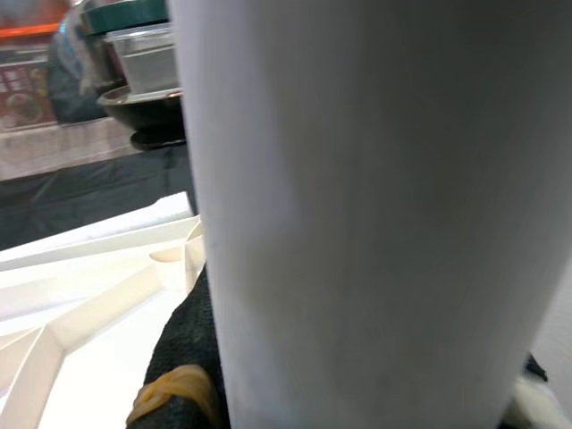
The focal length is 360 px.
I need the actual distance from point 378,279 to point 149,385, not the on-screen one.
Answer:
~0.047 m
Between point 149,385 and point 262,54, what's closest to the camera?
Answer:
point 262,54
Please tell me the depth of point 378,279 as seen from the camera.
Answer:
~0.052 m
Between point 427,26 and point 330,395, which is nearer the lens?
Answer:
point 427,26
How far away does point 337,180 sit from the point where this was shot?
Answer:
~0.048 m
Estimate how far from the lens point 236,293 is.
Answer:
~0.061 m
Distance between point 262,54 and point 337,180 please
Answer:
~0.018 m
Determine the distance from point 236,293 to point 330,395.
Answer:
~0.024 m
